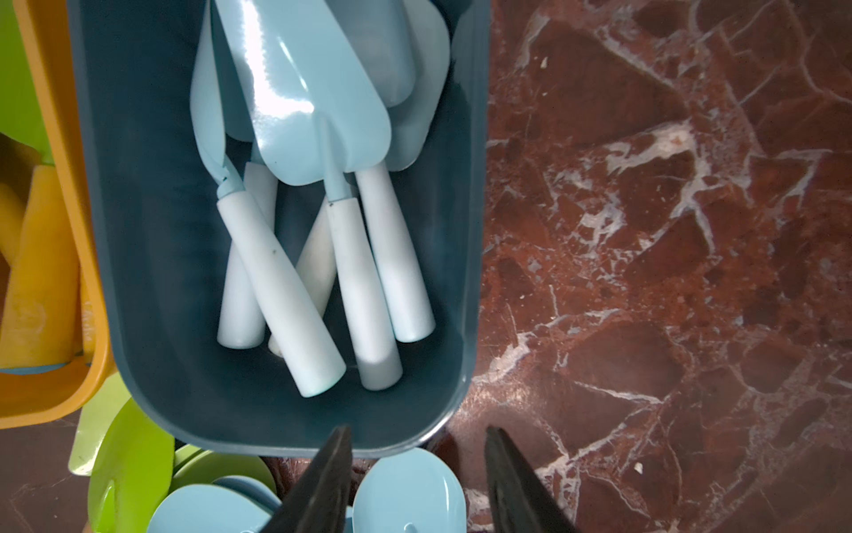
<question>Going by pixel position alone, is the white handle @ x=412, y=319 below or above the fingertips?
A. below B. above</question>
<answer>B</answer>
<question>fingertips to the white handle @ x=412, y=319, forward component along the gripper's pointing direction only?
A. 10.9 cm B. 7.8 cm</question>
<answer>B</answer>
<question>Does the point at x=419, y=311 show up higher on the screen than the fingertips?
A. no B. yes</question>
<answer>B</answer>
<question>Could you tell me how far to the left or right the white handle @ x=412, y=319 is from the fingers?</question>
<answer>left 0.4 cm</answer>
